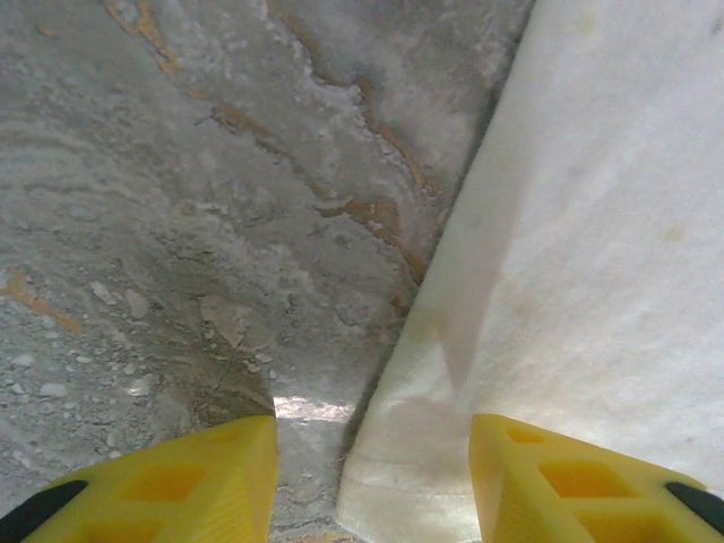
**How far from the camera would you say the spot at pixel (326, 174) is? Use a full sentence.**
The spot at pixel (326, 174) appears at a camera distance of 7.6 centimetres.

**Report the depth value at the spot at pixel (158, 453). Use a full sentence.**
The z-distance from the camera to the spot at pixel (158, 453) is 7.3 centimetres.

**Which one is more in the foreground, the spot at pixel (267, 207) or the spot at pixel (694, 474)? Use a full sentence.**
In the comparison between the spot at pixel (267, 207) and the spot at pixel (694, 474), the closer to the camera is the spot at pixel (267, 207).

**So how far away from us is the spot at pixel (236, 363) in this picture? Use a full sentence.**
In this image, the depth of the spot at pixel (236, 363) is roughly 8.5 centimetres.

